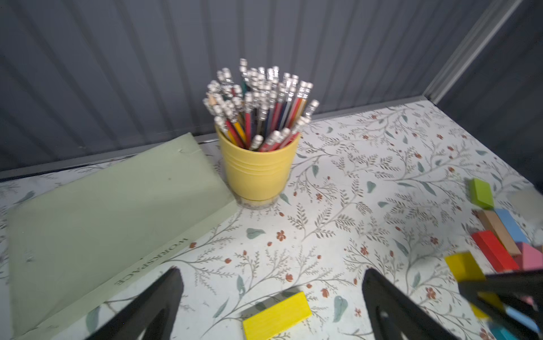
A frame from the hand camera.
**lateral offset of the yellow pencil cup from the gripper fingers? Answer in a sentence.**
In the left-right direction, the yellow pencil cup is displaced from the claw by 1.8 centimetres to the left.

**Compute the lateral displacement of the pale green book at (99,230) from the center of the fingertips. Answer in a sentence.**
The horizontal offset in the image from the tool tip to the pale green book is 24.1 centimetres to the left.

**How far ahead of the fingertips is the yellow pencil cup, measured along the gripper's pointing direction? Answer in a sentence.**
Ignoring sideways offset, the yellow pencil cup is ahead of the fingertips along the tool axis by 15.8 centimetres.

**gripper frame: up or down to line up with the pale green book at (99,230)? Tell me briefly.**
You'd move down.

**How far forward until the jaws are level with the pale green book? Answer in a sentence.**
The axial distance from the jaws to the pale green book is 13.8 centimetres.

